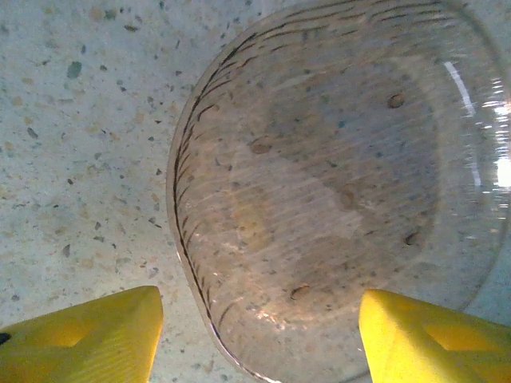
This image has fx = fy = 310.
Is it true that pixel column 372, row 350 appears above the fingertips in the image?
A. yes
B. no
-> B
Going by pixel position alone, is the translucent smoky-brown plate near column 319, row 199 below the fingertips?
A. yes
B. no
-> B
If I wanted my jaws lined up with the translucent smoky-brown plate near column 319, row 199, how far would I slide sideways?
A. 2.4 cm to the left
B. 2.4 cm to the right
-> B
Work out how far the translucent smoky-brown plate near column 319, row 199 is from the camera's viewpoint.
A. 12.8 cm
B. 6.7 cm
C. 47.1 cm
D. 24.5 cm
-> A
